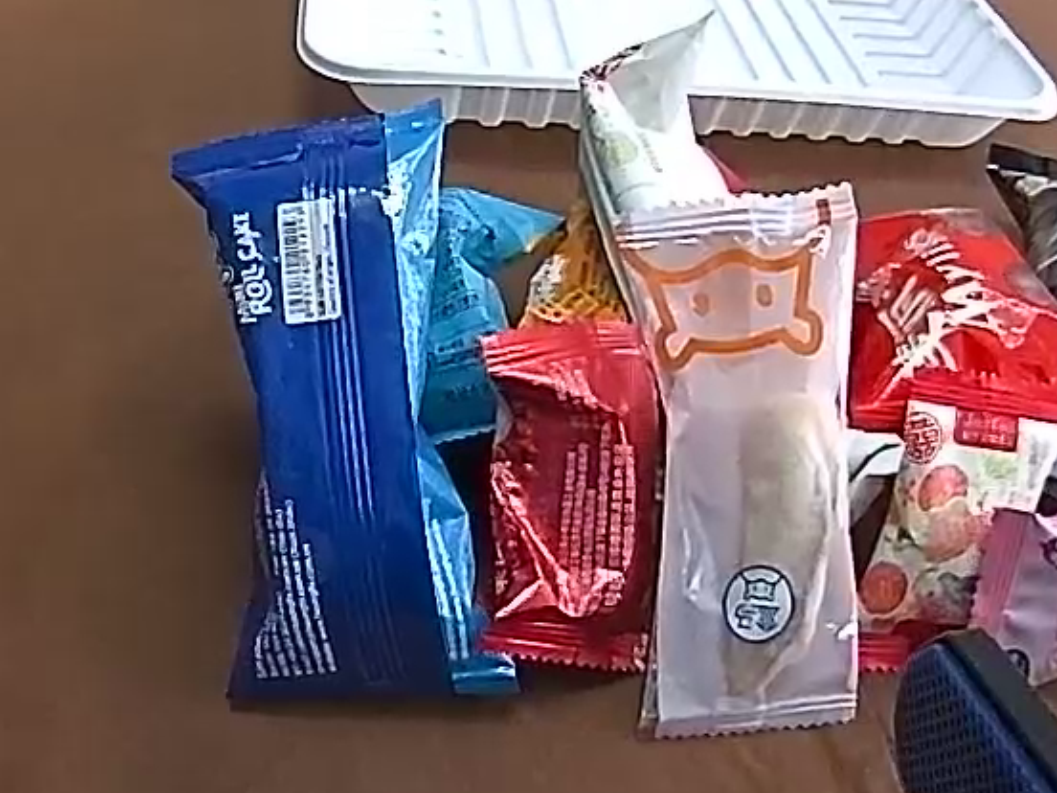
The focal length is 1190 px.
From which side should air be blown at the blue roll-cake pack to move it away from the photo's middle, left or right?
right
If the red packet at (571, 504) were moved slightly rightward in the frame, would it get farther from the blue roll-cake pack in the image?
yes
